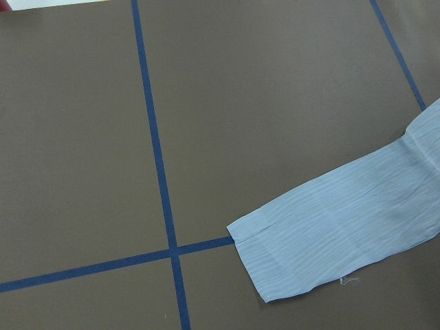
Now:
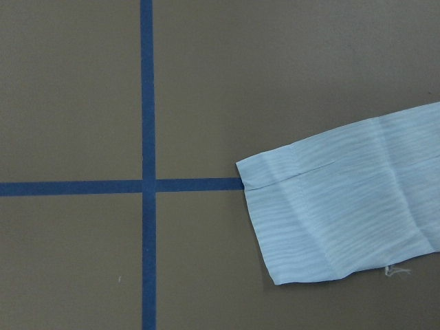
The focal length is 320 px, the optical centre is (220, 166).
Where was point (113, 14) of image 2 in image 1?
[136, 149]
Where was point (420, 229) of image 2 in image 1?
[359, 248]
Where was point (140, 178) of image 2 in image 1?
[167, 247]
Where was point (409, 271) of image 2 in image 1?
[358, 279]
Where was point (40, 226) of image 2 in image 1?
[111, 289]
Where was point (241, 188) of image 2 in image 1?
[233, 242]
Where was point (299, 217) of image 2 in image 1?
[273, 255]
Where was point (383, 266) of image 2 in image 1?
[337, 278]
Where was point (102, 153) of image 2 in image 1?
[142, 236]
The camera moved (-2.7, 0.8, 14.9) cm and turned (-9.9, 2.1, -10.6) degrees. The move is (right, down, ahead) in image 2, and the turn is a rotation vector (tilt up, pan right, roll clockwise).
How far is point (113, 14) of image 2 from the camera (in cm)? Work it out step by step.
In image 1: (136, 149)
Lens distortion: small
With the camera's turn undone = (136, 149) rotated by (9.9, -2.1, 10.6) degrees = (131, 75)
Disparity in y = 75 - 14 = 61 px
Pixels from centre = 75 - 166 = -91 px
Depth = (focal length × move down - pixels from centre × move ahead) / disparity = (320 × 0.8 - (-91) × 14.9) / 61 = (256 - (-1355.9)) / 61 = 1611.9 / 61 = 26.4 cm
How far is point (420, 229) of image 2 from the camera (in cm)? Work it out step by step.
In image 1: (359, 248)
Lens distortion: small
With the camera's turn undone = (359, 248) rotated by (9.9, -2.1, 10.6) degrees = (329, 212)
Disparity in x = 329 - 420 = -91 px
Pixels from centre = 329 - 220 = 109 px
Depth = (focal length × move right - pixels from centre × move ahead) / disparity = (320 × (-2.7) - 109 × 14.9) / (-91) = (-864 - 1624.1) / (-91) = -2488.1 / (-91) = 27.3 cm
